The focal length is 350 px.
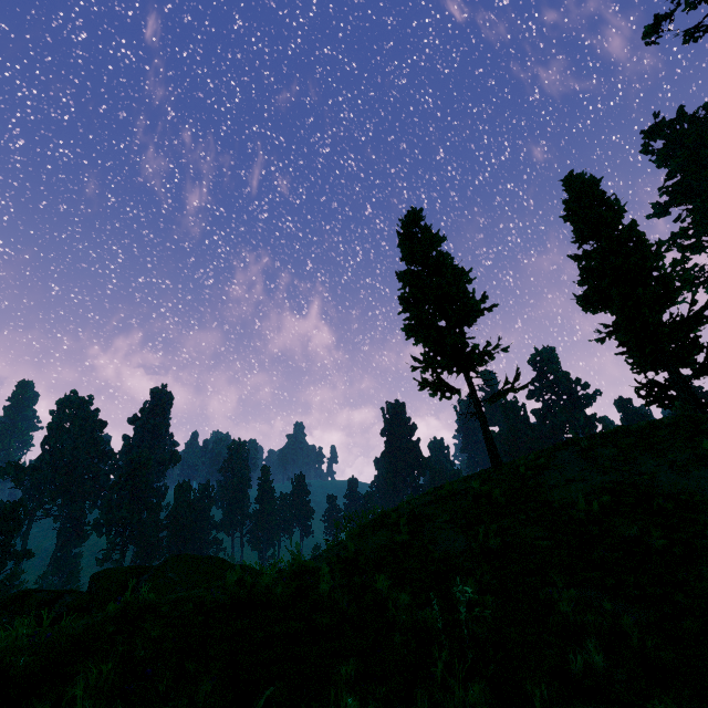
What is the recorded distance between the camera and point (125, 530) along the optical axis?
79.2 meters

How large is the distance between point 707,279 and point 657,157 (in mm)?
21305

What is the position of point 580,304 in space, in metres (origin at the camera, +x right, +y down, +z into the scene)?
(13.06, -2.84, 20.44)

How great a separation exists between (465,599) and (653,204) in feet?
243

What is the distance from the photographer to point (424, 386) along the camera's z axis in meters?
17.9

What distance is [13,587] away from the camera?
217 feet

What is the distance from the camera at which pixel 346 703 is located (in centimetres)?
253

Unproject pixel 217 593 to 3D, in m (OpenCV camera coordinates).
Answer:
(-1.93, 3.39, 5.01)

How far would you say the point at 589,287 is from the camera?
20.1 metres

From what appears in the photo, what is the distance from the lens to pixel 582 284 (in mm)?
21422

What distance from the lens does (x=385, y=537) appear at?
10.4 m

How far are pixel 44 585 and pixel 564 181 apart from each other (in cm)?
11789

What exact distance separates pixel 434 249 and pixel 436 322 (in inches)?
227

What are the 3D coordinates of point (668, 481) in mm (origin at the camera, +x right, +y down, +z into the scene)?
(7877, 3198, 8859)

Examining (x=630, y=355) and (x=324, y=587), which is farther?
(x=630, y=355)

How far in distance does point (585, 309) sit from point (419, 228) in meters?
11.0

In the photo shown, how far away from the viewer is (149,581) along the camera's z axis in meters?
9.32

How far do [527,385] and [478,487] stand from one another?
7.25 meters

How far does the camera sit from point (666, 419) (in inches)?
494
